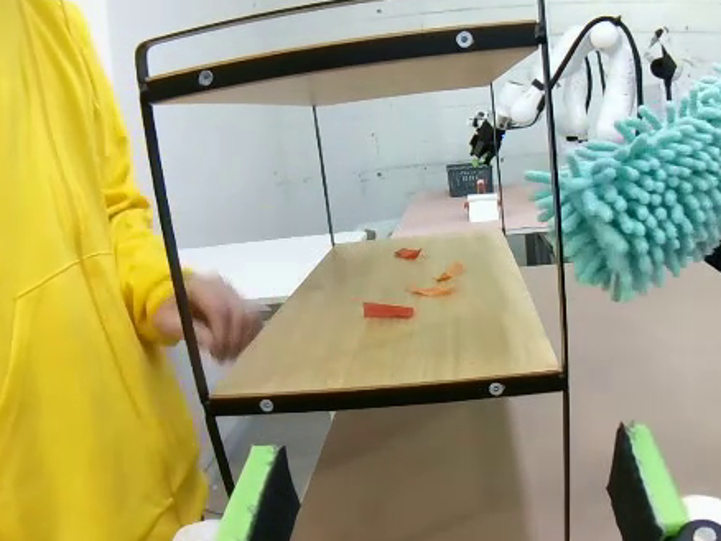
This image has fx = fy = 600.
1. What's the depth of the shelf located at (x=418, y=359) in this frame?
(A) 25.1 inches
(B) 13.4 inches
B
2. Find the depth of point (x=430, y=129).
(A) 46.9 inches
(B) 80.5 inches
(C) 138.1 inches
C
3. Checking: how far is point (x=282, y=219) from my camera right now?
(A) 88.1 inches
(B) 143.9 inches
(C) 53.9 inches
B
